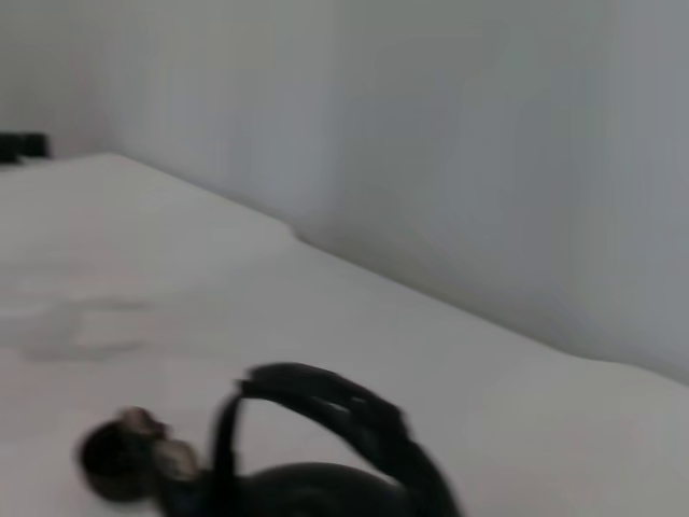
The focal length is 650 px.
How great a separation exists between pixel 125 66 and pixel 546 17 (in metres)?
0.640

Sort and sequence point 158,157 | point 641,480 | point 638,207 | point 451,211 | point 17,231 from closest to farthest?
1. point 641,480
2. point 638,207
3. point 451,211
4. point 17,231
5. point 158,157

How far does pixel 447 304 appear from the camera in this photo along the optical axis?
23.81 inches

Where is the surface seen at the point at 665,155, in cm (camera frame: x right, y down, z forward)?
(22.1, -7.4, 46.3)

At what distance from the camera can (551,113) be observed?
20.20 inches

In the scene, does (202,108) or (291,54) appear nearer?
(291,54)

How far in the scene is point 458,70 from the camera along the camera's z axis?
558 millimetres

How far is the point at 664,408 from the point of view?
18.58 inches

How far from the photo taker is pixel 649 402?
47.8 cm

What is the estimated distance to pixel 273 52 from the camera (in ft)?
2.324

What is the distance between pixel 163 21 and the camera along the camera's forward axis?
0.825 metres

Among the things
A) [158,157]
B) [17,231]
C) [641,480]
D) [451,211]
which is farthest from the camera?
[158,157]

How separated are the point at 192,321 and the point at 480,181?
0.920 ft

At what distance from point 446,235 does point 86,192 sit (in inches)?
19.41

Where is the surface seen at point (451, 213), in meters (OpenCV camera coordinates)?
(0.094, -0.044, 0.614)

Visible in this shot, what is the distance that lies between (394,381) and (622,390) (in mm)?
170

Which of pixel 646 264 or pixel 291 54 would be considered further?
pixel 291 54

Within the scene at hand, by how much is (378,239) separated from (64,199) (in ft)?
1.354

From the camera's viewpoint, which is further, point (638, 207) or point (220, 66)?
point (220, 66)

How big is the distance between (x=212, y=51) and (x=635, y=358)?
1.868 feet

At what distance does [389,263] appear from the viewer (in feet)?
2.261

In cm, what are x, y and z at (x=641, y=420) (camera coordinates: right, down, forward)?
(20.1, 11.2, 45.7)

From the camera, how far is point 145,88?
0.908 metres
